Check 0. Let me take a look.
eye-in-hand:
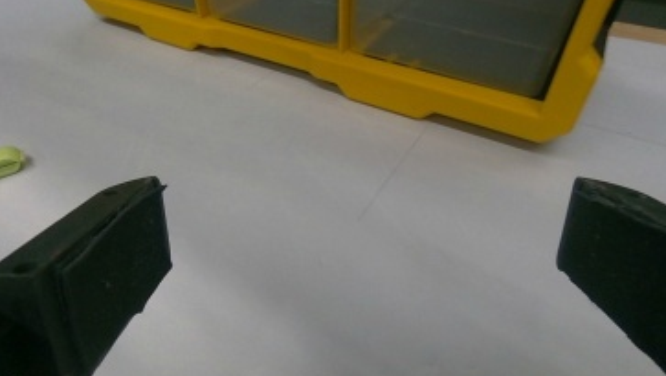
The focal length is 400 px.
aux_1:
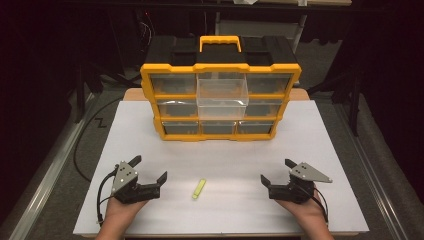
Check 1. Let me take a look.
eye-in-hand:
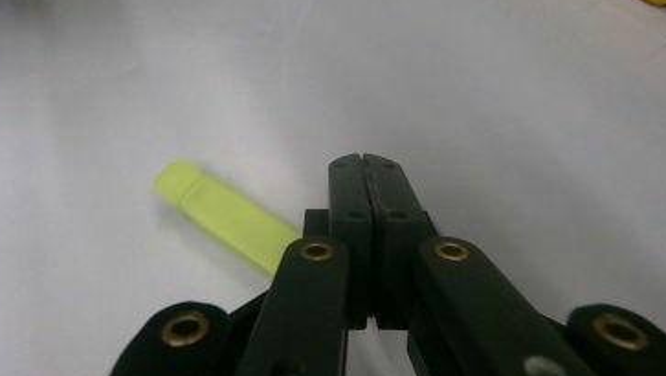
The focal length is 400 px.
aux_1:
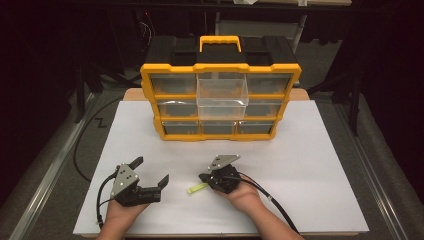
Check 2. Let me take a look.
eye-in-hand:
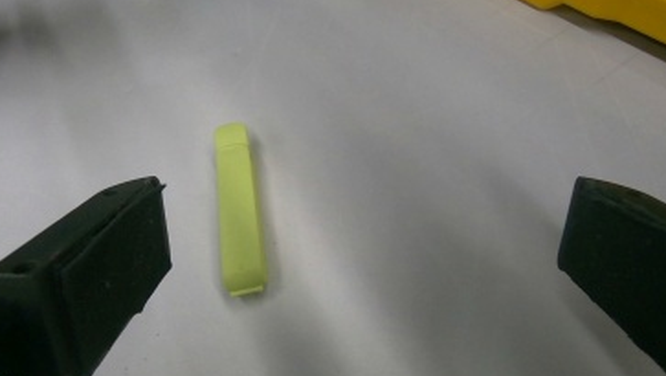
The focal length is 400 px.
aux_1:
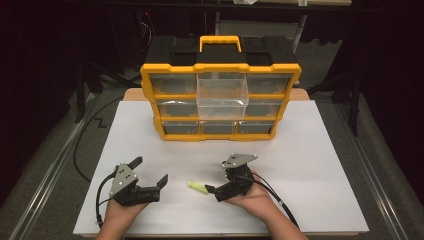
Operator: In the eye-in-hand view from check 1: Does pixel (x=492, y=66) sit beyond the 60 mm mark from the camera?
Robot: yes
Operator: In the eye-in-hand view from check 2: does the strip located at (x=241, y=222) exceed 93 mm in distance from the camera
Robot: yes
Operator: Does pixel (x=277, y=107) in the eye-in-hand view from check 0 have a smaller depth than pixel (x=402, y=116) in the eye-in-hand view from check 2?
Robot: no
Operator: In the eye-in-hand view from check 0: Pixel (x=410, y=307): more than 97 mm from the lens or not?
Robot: yes
